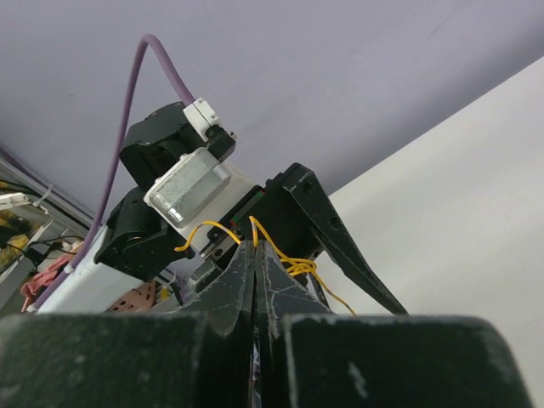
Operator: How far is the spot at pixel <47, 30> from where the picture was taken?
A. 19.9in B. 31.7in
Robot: A
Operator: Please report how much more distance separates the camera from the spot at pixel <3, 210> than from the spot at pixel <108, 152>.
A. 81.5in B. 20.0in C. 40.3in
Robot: B
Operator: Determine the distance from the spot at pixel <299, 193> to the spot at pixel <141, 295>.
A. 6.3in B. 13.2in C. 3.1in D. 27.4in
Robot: D
